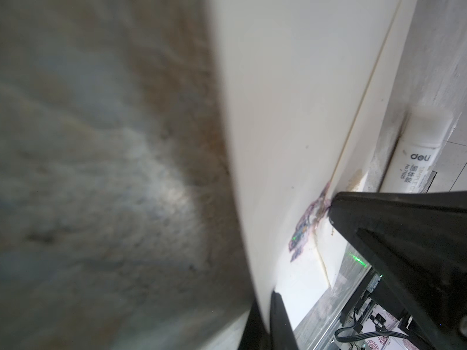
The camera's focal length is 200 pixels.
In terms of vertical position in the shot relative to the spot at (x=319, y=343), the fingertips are further up.
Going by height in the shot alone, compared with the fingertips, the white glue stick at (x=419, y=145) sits higher.
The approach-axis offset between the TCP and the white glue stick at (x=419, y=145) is 3 in.
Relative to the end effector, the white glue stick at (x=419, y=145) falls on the right.
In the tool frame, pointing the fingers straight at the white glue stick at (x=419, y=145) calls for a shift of 5 in right and 2 in up.
